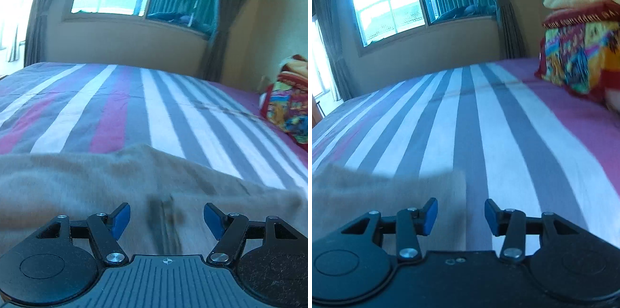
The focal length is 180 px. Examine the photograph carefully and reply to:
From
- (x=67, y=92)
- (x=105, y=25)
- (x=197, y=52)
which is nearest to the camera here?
(x=67, y=92)

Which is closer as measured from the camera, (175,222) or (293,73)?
(175,222)

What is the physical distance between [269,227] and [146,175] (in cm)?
16.3

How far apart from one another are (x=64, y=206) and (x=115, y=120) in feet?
0.797

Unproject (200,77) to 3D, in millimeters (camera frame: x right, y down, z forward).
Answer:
(513, -882, 1847)

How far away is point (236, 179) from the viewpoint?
0.255 metres

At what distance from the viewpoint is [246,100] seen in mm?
951

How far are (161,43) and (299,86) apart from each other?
1.490 metres

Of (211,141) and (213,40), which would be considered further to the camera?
(213,40)

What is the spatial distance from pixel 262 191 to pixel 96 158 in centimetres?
25.7

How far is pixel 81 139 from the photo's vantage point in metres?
0.293

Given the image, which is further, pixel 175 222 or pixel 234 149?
pixel 234 149

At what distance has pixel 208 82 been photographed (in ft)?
3.844

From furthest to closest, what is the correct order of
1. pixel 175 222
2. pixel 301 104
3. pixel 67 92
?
pixel 301 104
pixel 67 92
pixel 175 222

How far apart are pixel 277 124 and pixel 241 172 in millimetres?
593

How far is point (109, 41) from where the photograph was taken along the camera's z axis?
1.532m

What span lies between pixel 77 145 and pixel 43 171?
0.093 m

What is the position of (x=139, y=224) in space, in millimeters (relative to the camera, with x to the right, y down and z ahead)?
(-16, 74, 176)

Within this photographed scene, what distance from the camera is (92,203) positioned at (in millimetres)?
175

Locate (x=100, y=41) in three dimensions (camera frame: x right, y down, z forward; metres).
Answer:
(-0.573, -1.161, 1.505)

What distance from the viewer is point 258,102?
3.233 ft

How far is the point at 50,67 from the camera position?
2.713 ft

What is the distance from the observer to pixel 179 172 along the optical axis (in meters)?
0.236
